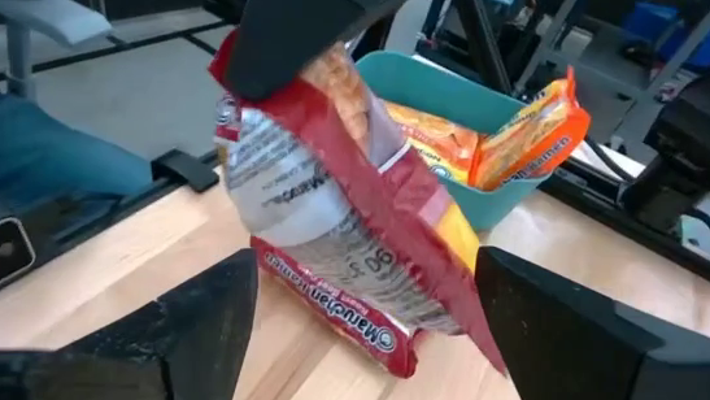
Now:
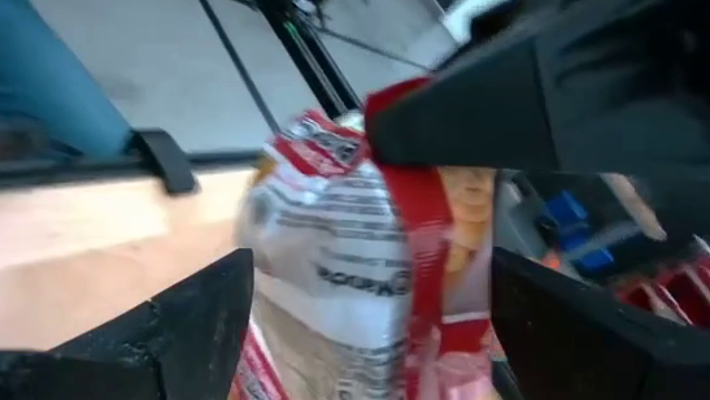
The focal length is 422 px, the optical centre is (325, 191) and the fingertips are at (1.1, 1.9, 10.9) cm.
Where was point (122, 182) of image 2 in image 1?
[159, 200]
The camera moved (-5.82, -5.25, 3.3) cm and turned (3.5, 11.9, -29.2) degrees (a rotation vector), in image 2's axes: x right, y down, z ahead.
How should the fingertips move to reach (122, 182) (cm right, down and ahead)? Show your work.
In image 1: (159, 200)
Lens distortion: small
With the camera's turn undone = (159, 200) rotated by (-3.5, -11.9, 29.2) degrees = (64, 113)
Shift in y = 113 - 182 = -69 px
Pixels from centre = 113 - 191 = -78 px
Depth = (focal length · move down - pixels from centre · move ahead) / shift = (422 · (-5.25) - (-78) · 3.3) / (-69) = (-2215.5 - (-257.4)) / (-69) = -1958.1 / (-69) = 28.4 cm
Right of the camera = (x - centre x) · depth / focal length = (122 - 325) · 28.4 / 422 = -13.7 cm
Down from the camera = (y - centre y) · depth / focal length = (182 - 191) · 28.4 / 422 = -0.6 cm
From the fingertips = (right, down, depth) - fingertips = (-13.7, -0.6, 28.4) - (1.1, 1.9, 10.9) = (-14.8, -2.5, 17.5) cm
Between the fingers? no
